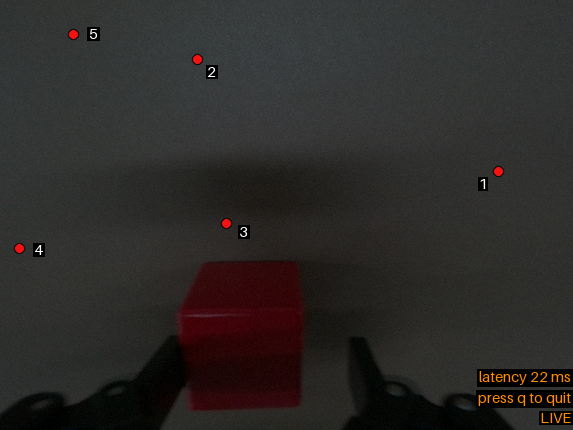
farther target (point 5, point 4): point 4
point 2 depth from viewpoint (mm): 146
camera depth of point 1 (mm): 167
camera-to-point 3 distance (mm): 167
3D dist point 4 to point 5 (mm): 102
